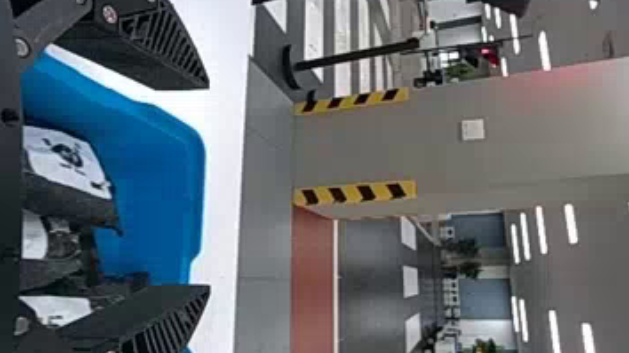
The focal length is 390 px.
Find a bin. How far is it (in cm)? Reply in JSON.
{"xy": [150, 149], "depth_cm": 36.1}
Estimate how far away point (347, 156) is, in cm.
248.9
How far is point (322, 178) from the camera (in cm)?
250.3
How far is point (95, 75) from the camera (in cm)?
35.8
